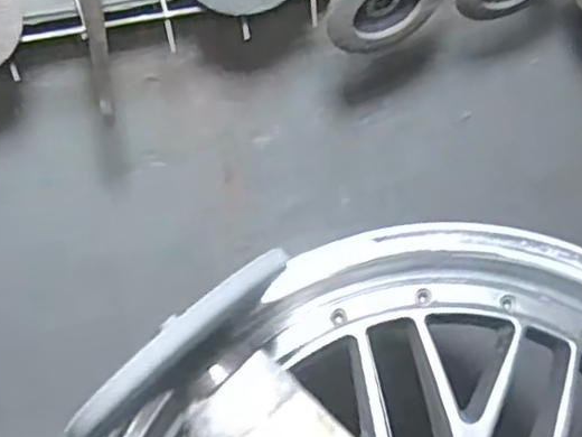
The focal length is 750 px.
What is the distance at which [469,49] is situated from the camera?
671 millimetres

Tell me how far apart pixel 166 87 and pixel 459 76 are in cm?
27.0

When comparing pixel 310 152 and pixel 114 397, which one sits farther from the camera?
pixel 310 152

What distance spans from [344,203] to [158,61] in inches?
9.65

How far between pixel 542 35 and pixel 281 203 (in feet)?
0.973

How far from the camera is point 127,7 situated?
52.8 centimetres

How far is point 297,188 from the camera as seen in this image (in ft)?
2.411

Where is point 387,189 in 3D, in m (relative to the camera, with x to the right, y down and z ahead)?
(0.099, -0.029, 0.757)

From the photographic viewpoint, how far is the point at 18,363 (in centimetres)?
85.9

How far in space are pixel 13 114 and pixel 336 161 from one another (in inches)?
11.26

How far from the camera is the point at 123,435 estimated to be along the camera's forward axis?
496 mm

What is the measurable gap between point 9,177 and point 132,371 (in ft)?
1.148

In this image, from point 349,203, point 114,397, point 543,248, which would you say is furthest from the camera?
point 349,203

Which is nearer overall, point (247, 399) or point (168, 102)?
point (247, 399)

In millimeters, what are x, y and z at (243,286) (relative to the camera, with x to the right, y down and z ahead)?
(-25, 36, 405)

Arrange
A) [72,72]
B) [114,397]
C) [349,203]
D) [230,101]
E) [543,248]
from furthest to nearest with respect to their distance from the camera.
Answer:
1. [349,203]
2. [230,101]
3. [72,72]
4. [543,248]
5. [114,397]

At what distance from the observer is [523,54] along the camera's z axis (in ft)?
2.248

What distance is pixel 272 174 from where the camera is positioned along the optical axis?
71.7cm

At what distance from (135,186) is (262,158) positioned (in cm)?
11.7

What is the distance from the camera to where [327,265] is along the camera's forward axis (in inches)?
20.66

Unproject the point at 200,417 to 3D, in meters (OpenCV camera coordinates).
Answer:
(-0.047, 0.105, 0.408)

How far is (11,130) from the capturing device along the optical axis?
62.6cm

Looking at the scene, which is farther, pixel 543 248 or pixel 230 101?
pixel 230 101
